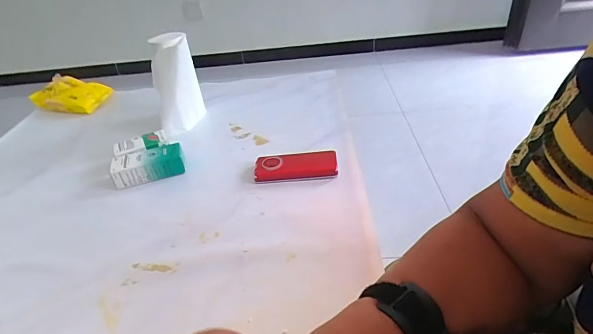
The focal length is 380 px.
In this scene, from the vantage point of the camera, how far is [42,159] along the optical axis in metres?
0.613

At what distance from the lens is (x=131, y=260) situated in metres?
0.443

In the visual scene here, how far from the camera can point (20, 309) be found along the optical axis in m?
0.403

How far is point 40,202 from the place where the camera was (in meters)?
0.540

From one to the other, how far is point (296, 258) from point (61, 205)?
0.350 meters

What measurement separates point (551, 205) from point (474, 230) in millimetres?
67

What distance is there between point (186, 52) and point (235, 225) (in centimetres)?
28.6

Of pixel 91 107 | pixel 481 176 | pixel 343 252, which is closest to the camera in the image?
pixel 343 252

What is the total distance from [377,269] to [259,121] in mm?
372

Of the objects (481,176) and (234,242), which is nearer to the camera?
(234,242)

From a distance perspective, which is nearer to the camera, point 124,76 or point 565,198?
point 565,198

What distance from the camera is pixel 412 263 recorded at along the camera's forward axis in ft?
1.008

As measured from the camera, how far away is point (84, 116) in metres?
0.727

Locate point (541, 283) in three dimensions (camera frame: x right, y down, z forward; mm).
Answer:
(201, 96, 308)

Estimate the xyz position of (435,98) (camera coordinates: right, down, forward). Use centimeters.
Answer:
(46.1, -22.6, 124.2)

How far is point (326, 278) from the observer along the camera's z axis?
405 millimetres

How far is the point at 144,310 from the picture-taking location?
38.5 centimetres

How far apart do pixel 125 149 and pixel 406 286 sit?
1.536 feet

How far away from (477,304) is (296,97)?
1.590 feet

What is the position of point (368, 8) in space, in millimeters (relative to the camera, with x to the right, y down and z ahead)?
(196, -429, 1018)

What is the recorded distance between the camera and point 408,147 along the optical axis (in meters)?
1.116

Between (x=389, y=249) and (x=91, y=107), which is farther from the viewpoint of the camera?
(x=389, y=249)

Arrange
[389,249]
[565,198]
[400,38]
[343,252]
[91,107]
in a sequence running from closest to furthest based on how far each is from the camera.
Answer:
[565,198], [343,252], [91,107], [389,249], [400,38]
